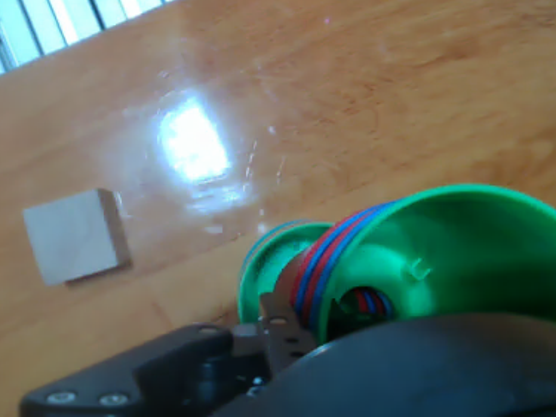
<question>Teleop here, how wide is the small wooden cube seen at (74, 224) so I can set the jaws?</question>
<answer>About 5.6 cm.</answer>
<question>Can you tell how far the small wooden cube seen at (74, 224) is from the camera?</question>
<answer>About 40.0 cm.</answer>
